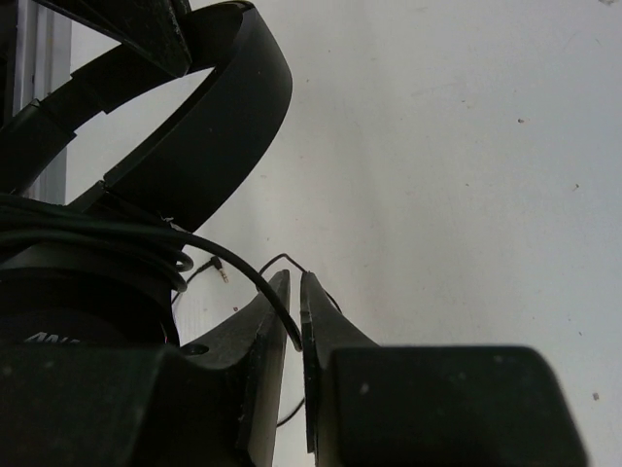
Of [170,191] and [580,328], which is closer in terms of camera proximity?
[170,191]

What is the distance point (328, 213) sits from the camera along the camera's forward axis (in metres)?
0.383

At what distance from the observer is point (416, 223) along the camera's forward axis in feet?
1.255

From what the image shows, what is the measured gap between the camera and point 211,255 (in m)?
0.370

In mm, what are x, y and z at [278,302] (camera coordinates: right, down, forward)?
(-10, 20, 121)

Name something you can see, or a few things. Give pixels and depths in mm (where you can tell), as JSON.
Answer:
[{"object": "small plug", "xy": [222, 272], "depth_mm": 365}, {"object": "earcup", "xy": [77, 293], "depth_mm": 90}, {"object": "thin cord", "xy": [245, 269]}]

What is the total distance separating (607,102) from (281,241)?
0.399m

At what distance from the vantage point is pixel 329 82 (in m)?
0.425

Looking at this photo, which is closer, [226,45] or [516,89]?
[226,45]

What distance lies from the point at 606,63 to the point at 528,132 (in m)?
0.141

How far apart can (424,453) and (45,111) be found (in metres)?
0.230

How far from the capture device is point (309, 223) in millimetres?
381

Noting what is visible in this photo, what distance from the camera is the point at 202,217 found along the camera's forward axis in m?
0.099

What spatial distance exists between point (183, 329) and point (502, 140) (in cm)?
38.2

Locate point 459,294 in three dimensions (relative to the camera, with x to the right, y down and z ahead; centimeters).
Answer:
(14.2, 5.3, 36.4)

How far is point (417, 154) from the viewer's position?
0.403m

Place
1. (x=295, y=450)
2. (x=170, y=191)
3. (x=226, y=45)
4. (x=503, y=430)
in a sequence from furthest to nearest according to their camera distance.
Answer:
(x=295, y=450)
(x=226, y=45)
(x=170, y=191)
(x=503, y=430)

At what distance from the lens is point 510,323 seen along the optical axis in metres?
0.358
